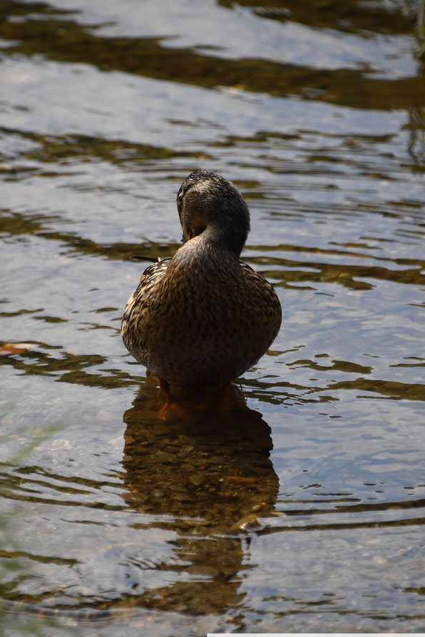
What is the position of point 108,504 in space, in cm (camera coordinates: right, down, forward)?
(-44, 79, 859)

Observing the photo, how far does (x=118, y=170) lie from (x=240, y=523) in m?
7.39

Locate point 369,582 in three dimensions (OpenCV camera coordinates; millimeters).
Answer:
(585, 985, 7536)

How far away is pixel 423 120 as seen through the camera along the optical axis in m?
16.9

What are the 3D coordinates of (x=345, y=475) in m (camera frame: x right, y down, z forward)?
(0.59, 0.69, 8.91)

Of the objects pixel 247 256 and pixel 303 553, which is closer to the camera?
pixel 303 553

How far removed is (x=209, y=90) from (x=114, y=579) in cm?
1097

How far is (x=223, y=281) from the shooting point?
364 inches

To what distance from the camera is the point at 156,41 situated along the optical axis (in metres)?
20.1

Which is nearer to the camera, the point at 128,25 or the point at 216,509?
the point at 216,509

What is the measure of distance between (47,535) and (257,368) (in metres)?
3.00

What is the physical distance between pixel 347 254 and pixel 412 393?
2.85m

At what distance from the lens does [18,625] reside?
22.0 feet

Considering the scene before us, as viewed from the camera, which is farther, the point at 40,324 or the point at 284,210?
the point at 284,210

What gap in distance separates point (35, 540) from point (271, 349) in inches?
131

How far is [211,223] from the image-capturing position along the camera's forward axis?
9643mm

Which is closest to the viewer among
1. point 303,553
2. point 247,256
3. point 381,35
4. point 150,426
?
point 303,553

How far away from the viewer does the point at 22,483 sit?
8.75 m

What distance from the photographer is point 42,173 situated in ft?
50.4

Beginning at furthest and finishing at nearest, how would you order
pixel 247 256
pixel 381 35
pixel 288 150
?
pixel 381 35 > pixel 288 150 > pixel 247 256

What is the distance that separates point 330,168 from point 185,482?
6585mm

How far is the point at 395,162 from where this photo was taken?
50.3 ft

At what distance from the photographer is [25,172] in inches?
606
